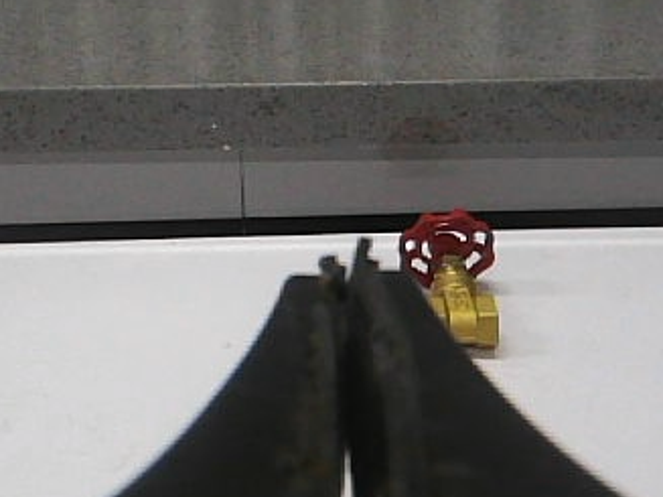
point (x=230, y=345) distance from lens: 0.506 m.
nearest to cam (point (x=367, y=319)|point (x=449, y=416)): Point (x=449, y=416).
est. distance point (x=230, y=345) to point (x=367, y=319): 0.401 m.
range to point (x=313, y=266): 0.573 m.
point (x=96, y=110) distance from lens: 0.565 m.
